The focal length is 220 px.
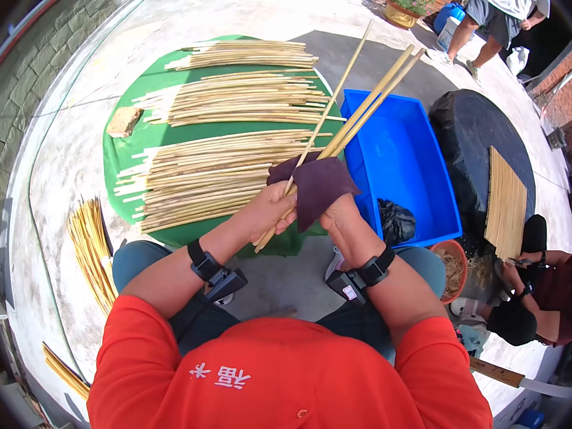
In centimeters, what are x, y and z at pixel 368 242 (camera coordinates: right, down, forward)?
(12.0, 4.1, 30.2)

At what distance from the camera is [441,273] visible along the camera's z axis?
32.1cm

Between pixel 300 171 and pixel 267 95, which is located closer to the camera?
pixel 300 171

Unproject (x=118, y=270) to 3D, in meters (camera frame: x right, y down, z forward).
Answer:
(-0.302, 0.102, 0.300)

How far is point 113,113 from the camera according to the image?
599mm

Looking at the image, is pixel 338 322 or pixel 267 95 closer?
pixel 338 322

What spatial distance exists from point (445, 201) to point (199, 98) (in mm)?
989

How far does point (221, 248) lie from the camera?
304 mm

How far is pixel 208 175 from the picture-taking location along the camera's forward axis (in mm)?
556

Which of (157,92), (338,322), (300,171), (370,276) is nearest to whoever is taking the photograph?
(370,276)

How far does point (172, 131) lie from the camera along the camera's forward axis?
23.78 inches

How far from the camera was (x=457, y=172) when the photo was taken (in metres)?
0.680

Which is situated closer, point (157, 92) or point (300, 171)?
point (300, 171)

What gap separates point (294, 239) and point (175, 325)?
48.2cm

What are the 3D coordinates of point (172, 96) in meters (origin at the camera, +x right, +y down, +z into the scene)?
(-0.393, -0.404, 0.604)

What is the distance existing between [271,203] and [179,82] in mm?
700

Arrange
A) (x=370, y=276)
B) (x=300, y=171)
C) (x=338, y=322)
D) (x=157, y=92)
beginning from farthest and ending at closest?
(x=157, y=92) → (x=338, y=322) → (x=300, y=171) → (x=370, y=276)

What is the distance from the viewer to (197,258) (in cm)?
29.4

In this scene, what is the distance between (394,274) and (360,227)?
8.7 cm

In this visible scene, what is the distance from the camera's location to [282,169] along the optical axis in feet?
1.168

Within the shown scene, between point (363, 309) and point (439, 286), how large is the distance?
150 millimetres

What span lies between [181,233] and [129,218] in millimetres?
182

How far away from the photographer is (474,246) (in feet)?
2.619
